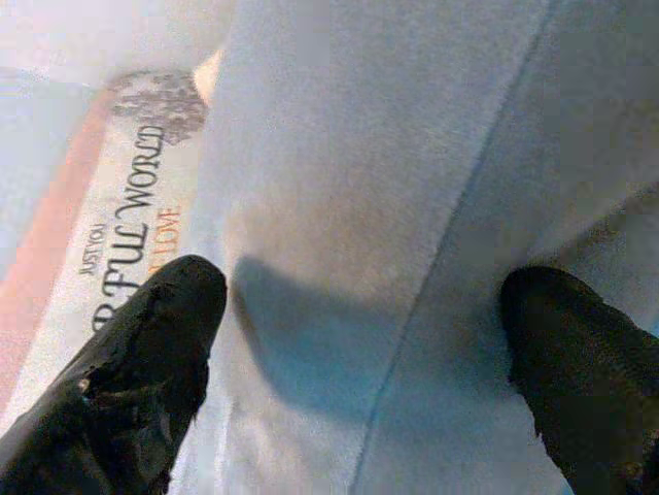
Where in the image can you see any grey fabric? (Use missing if it's out of view.) Answer: (391,154)
Tell me the distance from the camera to the spot at pixel (401,212). In cm, please. Just the number. Answer: 7.6
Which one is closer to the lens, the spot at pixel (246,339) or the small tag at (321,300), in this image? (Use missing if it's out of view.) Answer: missing
